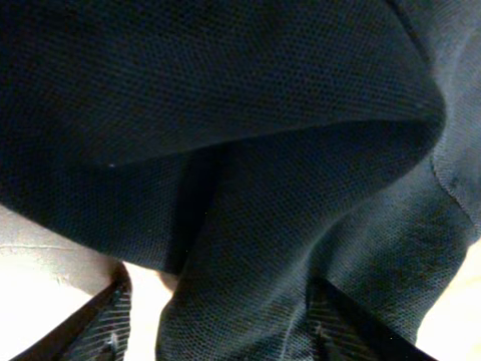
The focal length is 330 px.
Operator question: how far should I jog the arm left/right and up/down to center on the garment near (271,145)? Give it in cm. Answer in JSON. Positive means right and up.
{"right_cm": 1.3, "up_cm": 5.0}

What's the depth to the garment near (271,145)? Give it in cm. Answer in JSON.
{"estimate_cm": 6.6}

